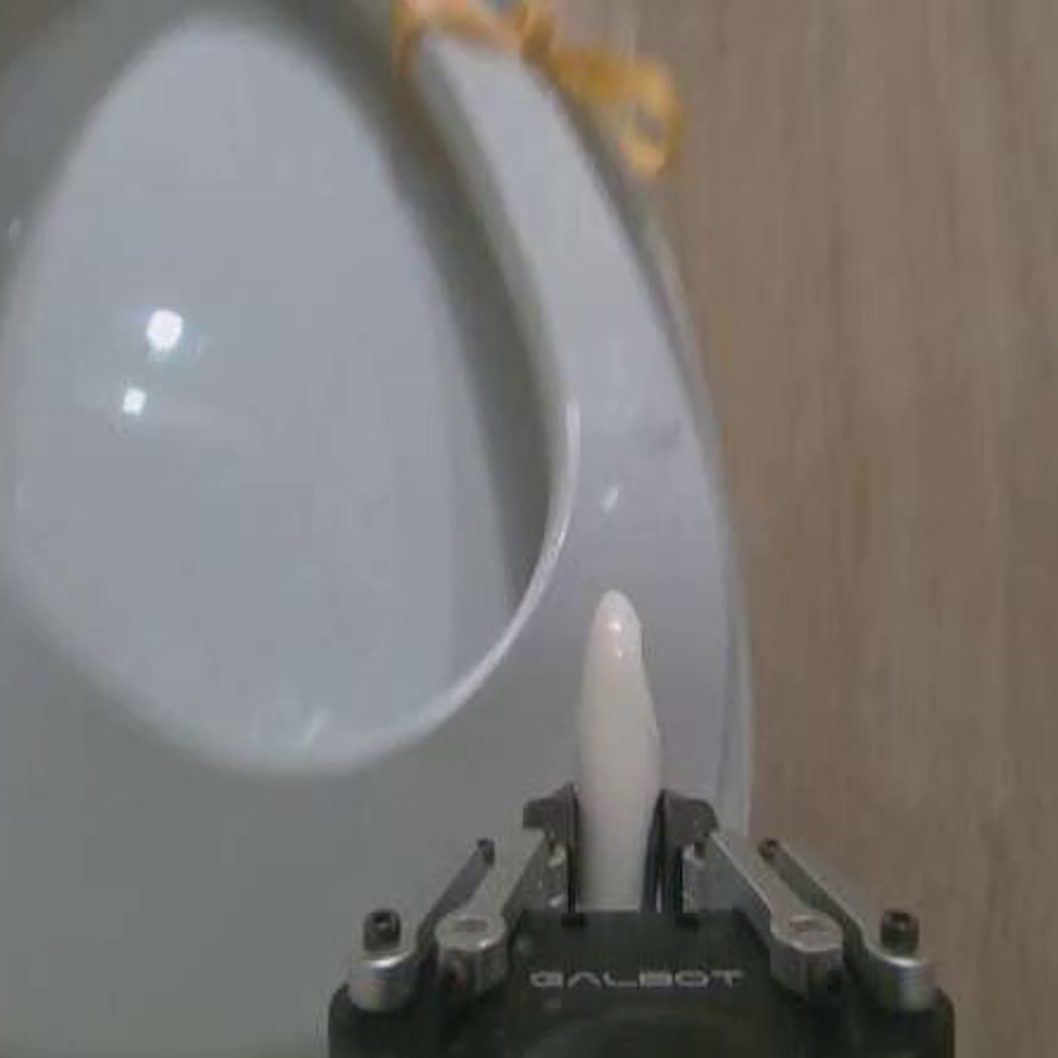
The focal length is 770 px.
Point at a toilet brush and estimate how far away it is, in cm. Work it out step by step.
Pixel: (614, 726)
Endpoints: (578, 750), (659, 750)
Span in pixels = 659 - 578 = 81 px
Real span: about 2.0 cm
Depth = focal length * real span / span in pixels = 770 * 2.0 / 81 = 19.0 cm
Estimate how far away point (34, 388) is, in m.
0.25
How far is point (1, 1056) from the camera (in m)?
0.20
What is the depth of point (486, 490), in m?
0.34
